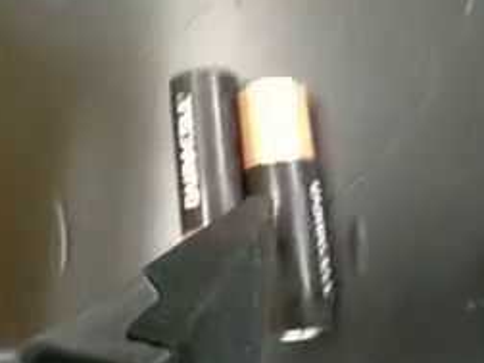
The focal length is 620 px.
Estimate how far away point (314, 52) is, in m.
0.146
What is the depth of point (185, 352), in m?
0.061
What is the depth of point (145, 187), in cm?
14.3
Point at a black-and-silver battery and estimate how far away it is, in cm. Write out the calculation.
Position in the image: (273, 98)
Opposite edges: (267, 80), (307, 338)
Size in pixels = √((307 - 267)² + (338 - 80)²) = 261 px
True size ≈ 5.5 cm
Distance from the camera = focal length · true size / size in pixels = 620 · 5.5 / 261 = 13.1 cm
